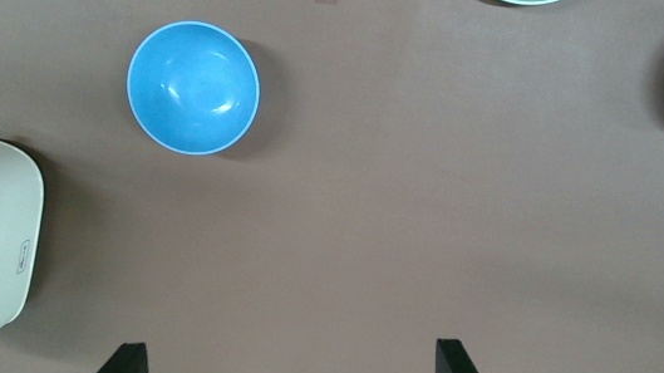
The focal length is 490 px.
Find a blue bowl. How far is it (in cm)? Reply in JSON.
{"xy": [191, 84], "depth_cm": 54.1}
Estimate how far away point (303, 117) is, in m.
0.555
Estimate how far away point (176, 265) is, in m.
0.595
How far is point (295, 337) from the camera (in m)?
0.613
